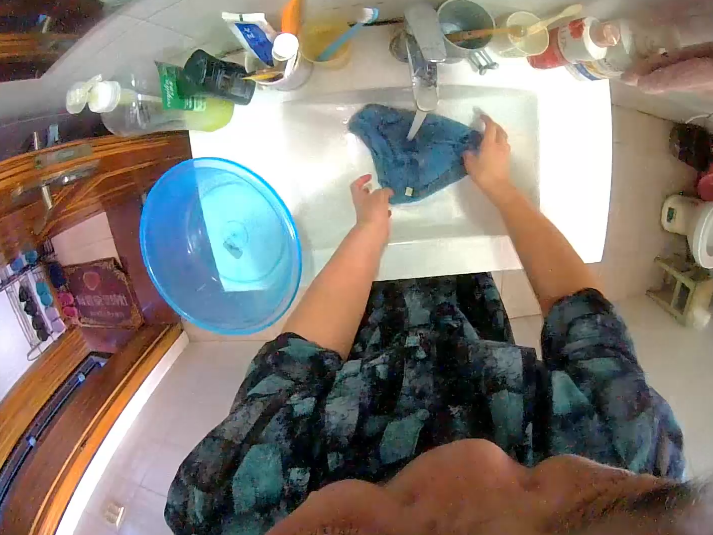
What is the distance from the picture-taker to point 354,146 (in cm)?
57.9

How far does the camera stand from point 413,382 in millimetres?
272

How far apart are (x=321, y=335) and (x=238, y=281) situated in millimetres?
300

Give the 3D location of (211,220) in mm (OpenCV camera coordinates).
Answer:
(-283, -91, 553)

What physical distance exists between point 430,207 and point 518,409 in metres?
0.475

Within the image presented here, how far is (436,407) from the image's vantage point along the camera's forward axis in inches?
9.26

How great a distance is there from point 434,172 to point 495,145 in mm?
163

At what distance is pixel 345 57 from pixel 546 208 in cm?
43.2

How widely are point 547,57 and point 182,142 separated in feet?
2.129

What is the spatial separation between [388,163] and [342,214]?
14.2 centimetres

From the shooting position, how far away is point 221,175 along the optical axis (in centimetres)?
51.2

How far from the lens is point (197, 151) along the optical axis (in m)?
0.500

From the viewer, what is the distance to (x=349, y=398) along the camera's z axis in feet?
0.787

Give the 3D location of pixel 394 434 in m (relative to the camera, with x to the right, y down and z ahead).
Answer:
(0.027, 0.126, 0.208)

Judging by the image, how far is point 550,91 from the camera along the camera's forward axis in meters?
0.396

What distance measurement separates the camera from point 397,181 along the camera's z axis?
2.016ft

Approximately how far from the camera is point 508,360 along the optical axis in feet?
0.796

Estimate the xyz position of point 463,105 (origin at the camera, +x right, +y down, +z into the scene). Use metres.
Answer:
(0.202, -0.314, 0.511)
